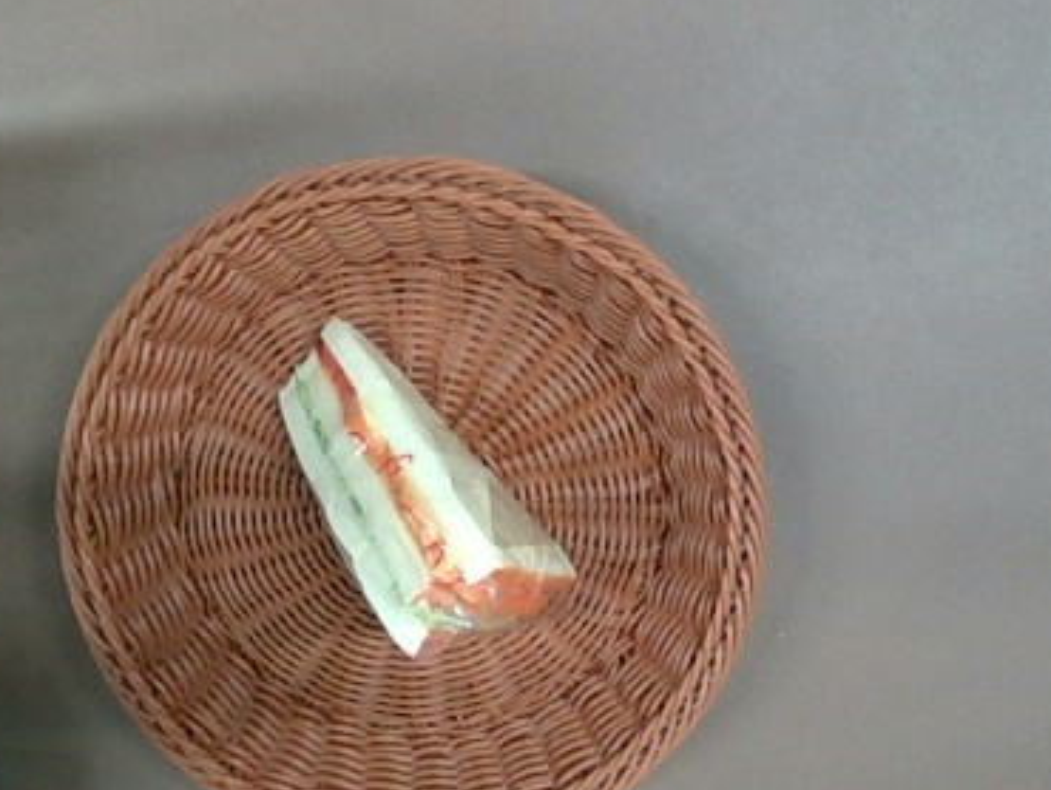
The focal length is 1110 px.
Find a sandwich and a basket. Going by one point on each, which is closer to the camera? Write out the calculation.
Sandwich: at (450, 555), depth ≈ 38.4 cm
Basket: at (538, 325), depth ≈ 48.3 cm
Comparison: 38.4 < 48.3
Answer: sandwich
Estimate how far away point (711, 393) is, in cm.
43.9
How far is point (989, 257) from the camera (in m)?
0.486
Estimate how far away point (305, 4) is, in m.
0.476
